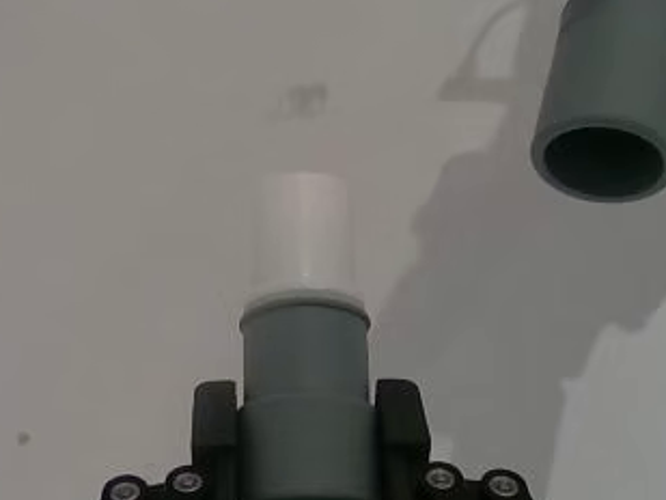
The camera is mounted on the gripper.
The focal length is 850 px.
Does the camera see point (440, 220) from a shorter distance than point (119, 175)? yes
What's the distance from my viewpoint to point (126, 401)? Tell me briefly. Around 13.6 inches.
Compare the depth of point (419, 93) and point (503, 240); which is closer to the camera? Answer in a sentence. That would be point (503, 240).
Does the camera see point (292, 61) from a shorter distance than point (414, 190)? no
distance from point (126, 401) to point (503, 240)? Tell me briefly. Close to 6.6 inches.
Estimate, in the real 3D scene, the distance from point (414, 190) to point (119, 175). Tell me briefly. Roughly 6.0 inches.
